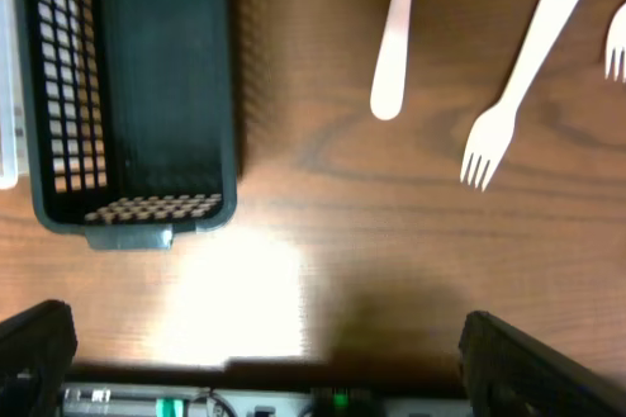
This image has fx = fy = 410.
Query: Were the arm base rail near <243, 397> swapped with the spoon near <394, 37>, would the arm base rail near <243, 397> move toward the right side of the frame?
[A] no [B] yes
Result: B
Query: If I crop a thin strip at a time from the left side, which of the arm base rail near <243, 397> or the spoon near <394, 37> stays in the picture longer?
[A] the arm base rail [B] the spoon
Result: B
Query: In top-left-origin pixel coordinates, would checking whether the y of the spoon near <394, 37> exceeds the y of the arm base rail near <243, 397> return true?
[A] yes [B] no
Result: B
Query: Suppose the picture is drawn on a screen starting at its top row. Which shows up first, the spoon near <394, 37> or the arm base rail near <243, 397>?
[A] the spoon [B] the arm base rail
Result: A
